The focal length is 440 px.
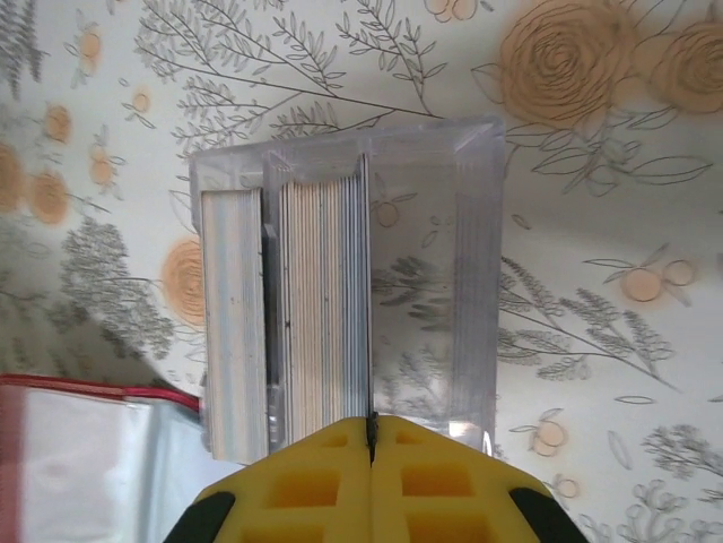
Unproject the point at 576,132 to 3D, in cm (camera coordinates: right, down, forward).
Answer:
(7.0, -4.5, 14.4)

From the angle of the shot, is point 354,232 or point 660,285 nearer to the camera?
point 354,232

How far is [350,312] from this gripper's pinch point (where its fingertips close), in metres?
0.035

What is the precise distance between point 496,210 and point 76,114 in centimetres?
21.1

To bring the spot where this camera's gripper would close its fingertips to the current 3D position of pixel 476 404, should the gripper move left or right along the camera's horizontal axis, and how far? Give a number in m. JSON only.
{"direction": "right", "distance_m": 0.041}

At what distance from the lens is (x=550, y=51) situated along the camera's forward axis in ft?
0.472

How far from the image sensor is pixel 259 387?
130 millimetres

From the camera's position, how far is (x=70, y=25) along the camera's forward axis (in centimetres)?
21.6

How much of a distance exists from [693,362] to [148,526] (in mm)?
251

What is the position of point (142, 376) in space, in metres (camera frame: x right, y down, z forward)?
(-0.113, 0.054, 0.224)

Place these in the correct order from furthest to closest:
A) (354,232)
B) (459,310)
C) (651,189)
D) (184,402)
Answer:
1. (184,402)
2. (459,310)
3. (651,189)
4. (354,232)

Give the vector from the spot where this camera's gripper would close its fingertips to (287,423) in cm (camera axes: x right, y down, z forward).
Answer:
(-2.4, 0.9, 3.5)

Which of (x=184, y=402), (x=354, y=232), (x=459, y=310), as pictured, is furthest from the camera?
(x=184, y=402)

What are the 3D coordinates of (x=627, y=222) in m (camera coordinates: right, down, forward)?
(0.085, -0.016, 0.141)

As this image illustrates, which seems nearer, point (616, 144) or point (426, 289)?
point (616, 144)

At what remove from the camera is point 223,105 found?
7.48 inches

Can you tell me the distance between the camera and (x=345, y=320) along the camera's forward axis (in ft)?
0.388

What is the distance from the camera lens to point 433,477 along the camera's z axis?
71mm

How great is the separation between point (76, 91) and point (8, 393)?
0.489 feet

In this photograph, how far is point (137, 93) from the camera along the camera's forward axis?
8.10 inches

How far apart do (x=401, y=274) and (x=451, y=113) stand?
6.1cm

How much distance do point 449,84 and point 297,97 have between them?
6.1cm

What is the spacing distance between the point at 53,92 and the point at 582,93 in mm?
248

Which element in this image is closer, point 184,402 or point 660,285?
point 660,285

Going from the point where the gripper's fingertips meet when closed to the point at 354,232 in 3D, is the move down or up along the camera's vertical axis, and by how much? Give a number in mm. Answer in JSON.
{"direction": "up", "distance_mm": 46}

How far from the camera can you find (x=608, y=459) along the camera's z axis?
15.1 centimetres

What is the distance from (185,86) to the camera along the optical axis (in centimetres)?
19.6
